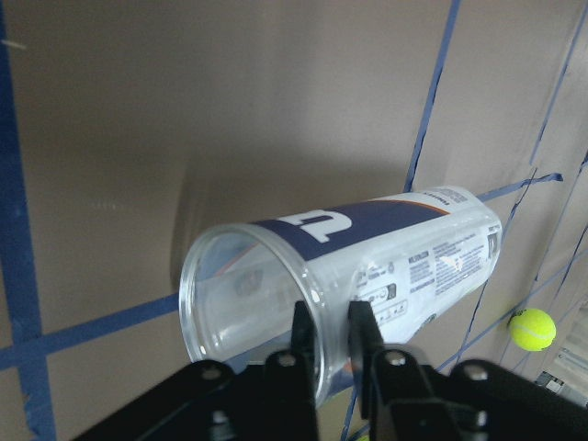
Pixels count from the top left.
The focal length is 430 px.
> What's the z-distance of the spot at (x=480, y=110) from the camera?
338 mm.
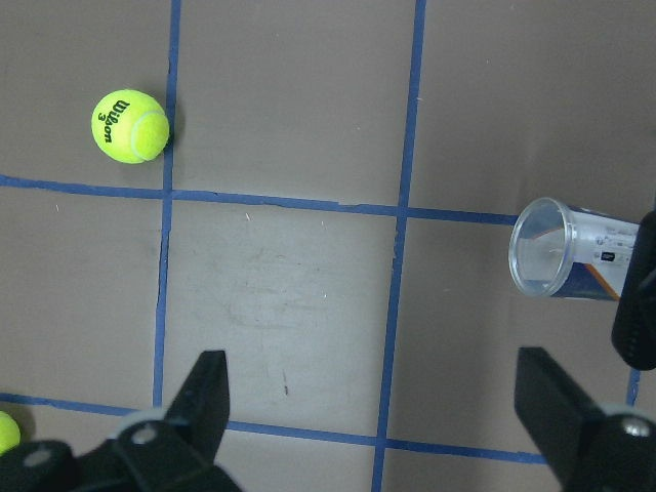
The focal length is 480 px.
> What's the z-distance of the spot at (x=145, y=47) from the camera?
475 mm.
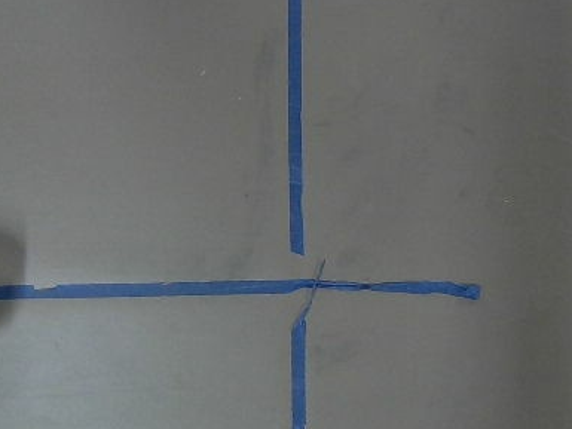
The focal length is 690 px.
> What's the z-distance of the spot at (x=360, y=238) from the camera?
507 mm.
